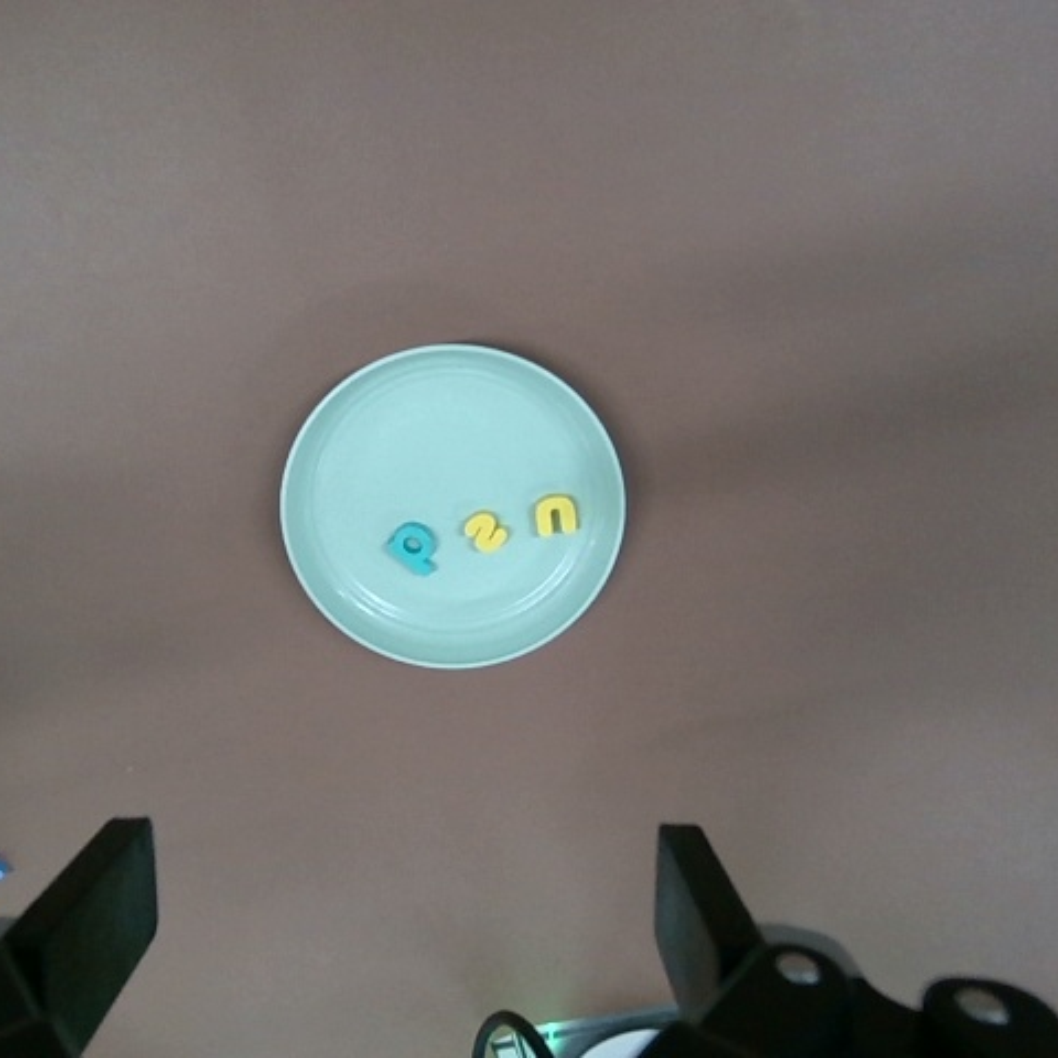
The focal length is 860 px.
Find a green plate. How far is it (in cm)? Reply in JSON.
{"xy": [422, 430], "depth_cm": 49.6}
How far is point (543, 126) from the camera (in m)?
0.442
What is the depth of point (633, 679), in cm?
56.1
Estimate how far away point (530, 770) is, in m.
0.588
